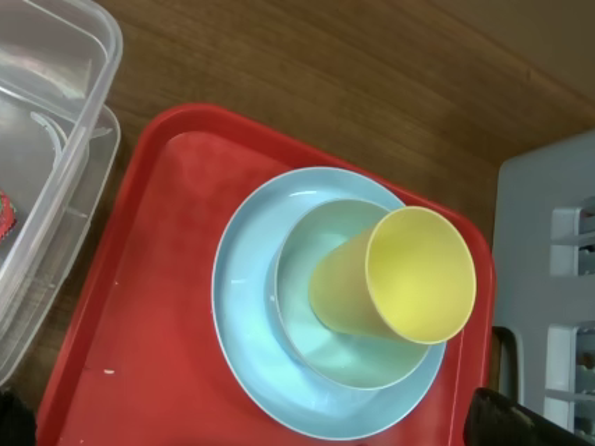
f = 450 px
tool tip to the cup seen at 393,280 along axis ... 15.5 centimeters.
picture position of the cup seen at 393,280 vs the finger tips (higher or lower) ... Higher.
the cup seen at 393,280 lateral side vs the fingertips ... Right.
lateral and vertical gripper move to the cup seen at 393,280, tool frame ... Right 8.2 centimeters and down 5.7 centimeters.
